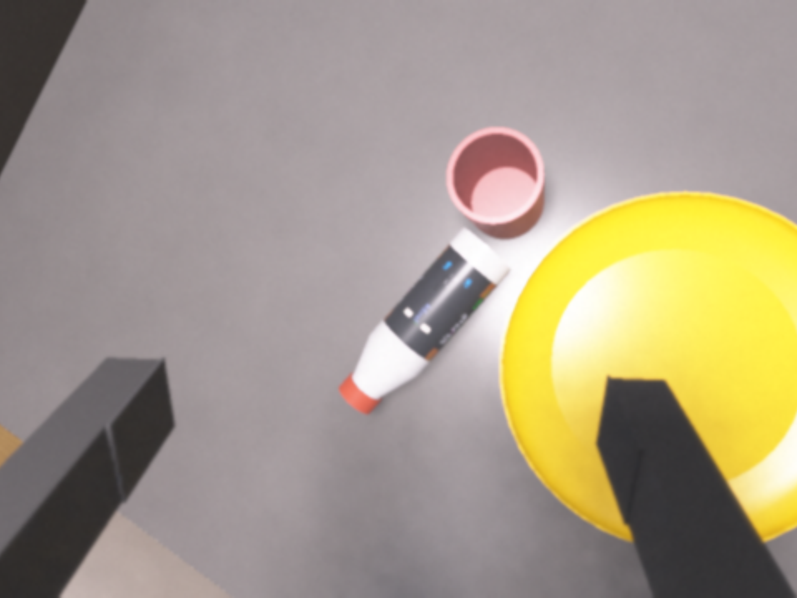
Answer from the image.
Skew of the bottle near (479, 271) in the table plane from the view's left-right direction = 48 deg
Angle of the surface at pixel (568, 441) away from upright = 76 deg
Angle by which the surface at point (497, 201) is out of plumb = 90 deg
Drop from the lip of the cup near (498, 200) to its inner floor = 3.3 inches
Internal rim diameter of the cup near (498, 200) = 2.0 inches
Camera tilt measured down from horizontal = 76 deg
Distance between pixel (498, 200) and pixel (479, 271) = 2.7 inches
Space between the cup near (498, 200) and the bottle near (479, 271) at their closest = 0.2 inches
